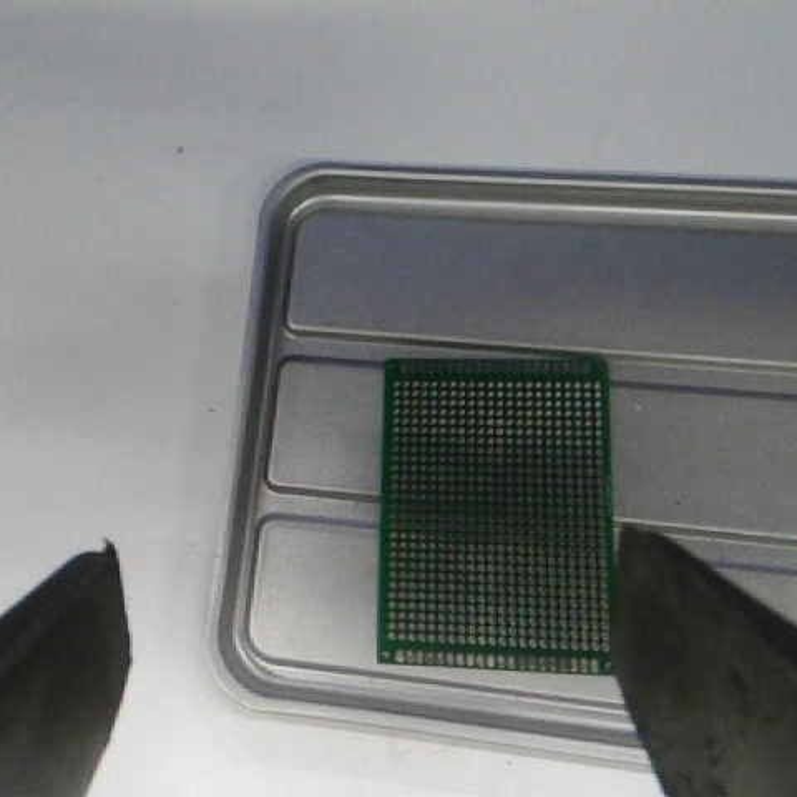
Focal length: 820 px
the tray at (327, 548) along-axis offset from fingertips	9.2 centimetres
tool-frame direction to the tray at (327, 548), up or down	down
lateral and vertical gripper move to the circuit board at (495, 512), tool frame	3.4 centimetres right, 3.8 centimetres down
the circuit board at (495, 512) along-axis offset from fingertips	9.3 centimetres
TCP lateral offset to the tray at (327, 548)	1.1 centimetres left
